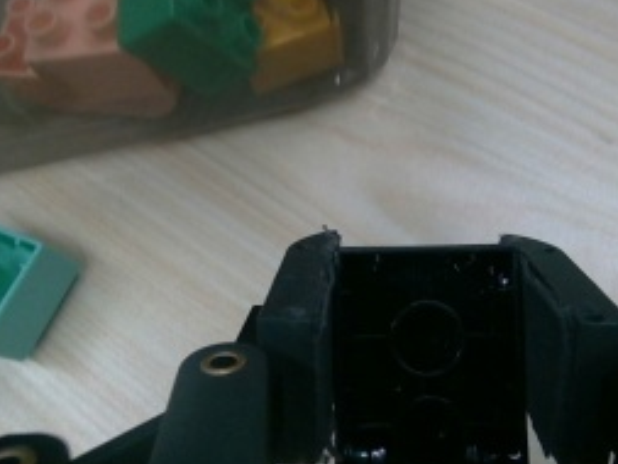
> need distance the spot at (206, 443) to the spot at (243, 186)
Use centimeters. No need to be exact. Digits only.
13
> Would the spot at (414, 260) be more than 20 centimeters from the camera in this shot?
no
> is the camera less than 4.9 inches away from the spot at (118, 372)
no
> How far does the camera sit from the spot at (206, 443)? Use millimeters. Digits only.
57
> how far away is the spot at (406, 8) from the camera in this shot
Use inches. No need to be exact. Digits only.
8
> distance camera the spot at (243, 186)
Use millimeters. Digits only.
178
